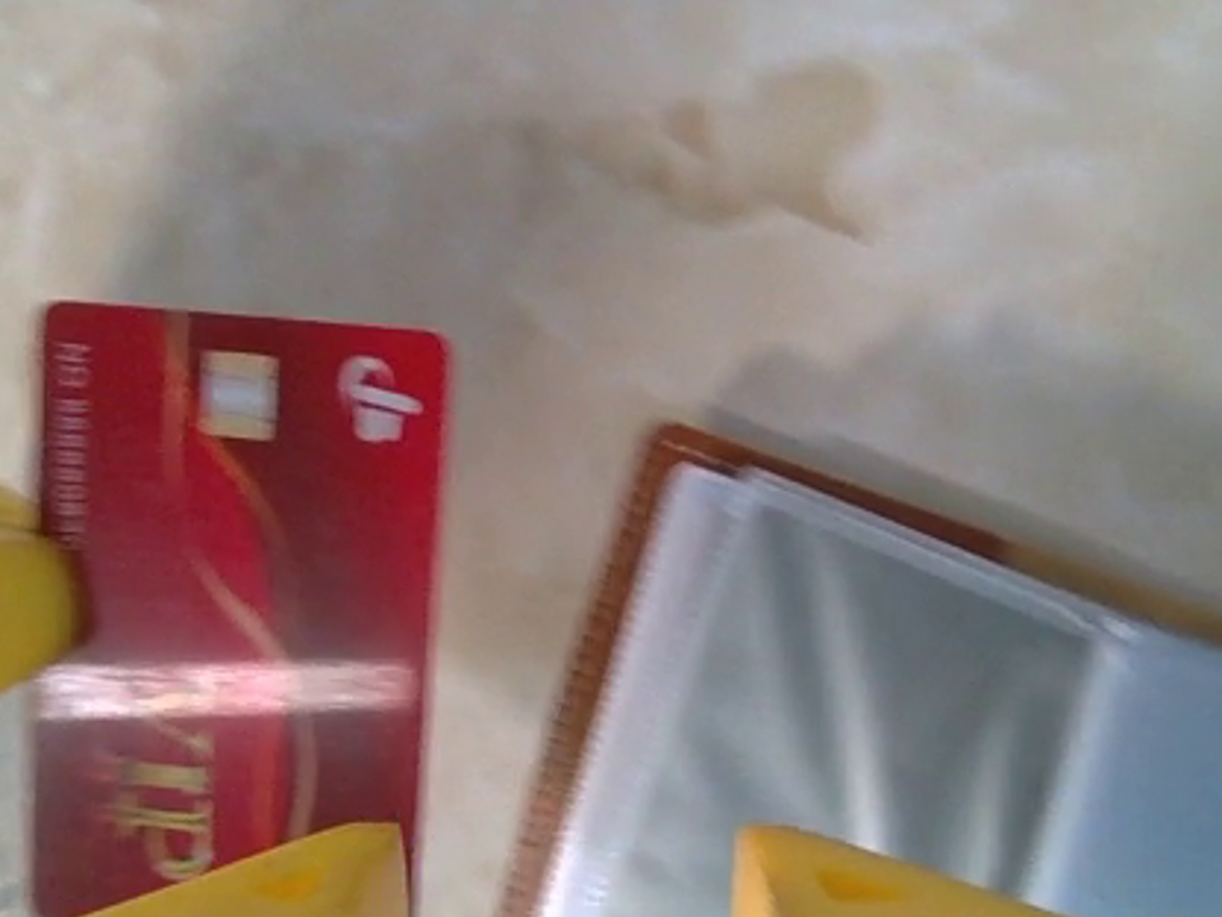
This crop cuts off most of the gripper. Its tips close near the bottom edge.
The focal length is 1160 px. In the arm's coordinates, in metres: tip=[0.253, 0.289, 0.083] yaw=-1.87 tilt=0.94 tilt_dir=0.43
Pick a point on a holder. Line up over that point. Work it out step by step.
Holder: pixel (917, 730)
Going straight down, the gripper lands at: (926, 812)
Gap right in the image ~ -0.001 m
Gap up in the image ~ 0.010 m
Image right, in the arm's axes = (cos(yaw), sin(yaw)) = (cos(-1.87), sin(-1.87)) = (-0.295, -0.956)
Image up, in the arm's axes = (-sin(yaw), cos(yaw)) = (0.956, -0.295)
Move = gap right * image right + gap up * image up = -0.001 * (-0.295, -0.956) + 0.010 * (0.956, -0.295) = (0.010, -0.002) m
Target = tip + move = (0.253, 0.289) + (0.010, -0.002) = (0.263, 0.287) m
Length of the move = sqrt(0.010**2 + (-0.002)**2) = 0.010 m
Lined up already (within 0.02 m)? 0.010 < 0.02, so yes
